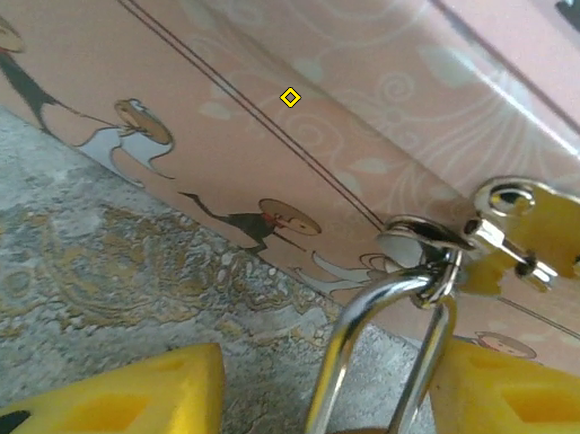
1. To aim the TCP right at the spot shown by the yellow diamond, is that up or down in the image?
up
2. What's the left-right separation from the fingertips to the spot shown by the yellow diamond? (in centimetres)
left 0.5 cm
